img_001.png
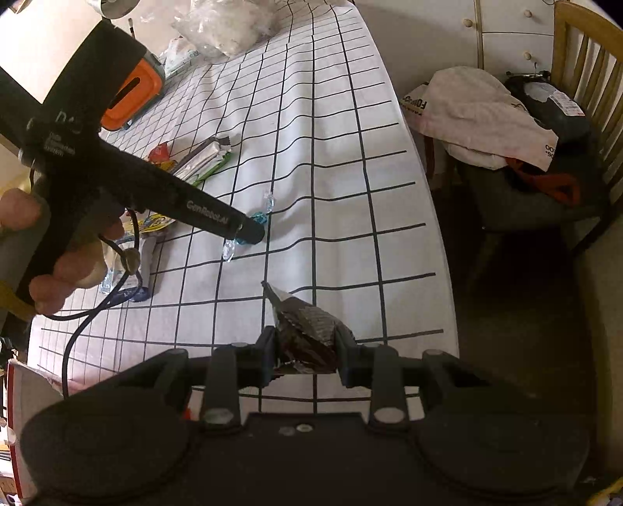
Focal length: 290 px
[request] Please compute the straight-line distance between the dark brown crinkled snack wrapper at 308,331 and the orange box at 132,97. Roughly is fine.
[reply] About 673 millimetres, straight-line.
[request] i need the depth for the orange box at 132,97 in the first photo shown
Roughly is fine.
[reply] 490 millimetres, roughly.
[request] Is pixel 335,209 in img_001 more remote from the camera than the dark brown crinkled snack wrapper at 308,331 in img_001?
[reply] yep
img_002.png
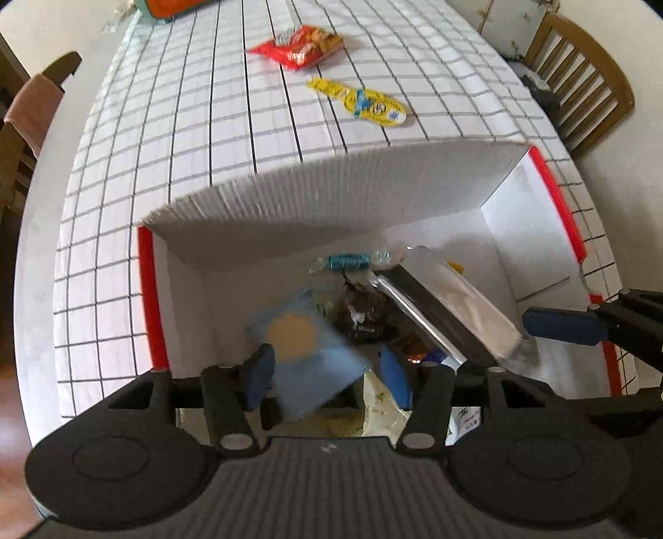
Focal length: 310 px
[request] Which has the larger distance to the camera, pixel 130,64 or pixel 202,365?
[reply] Farther: pixel 130,64
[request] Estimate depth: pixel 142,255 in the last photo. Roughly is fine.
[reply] That's 155 millimetres.
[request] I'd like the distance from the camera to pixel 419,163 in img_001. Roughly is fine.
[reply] 215 millimetres.
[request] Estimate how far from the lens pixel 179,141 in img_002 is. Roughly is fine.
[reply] The camera is 305 millimetres from pixel 179,141 in img_002.
